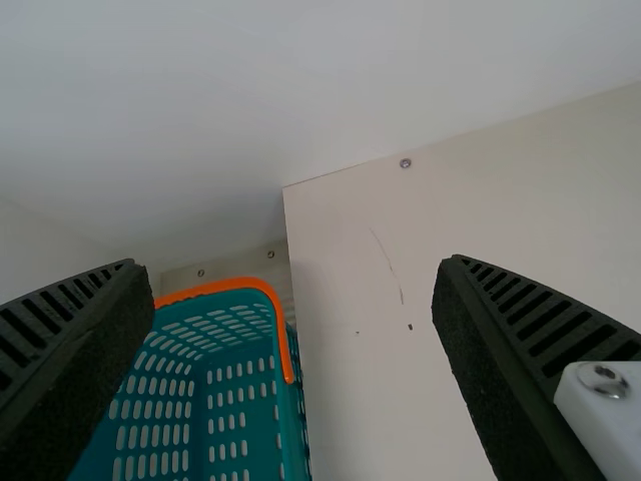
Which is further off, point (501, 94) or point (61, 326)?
point (501, 94)
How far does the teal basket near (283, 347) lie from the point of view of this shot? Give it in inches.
15.4in
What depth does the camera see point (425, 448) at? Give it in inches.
14.7in
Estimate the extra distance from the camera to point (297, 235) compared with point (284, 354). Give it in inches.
5.1in
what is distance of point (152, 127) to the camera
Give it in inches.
16.9in
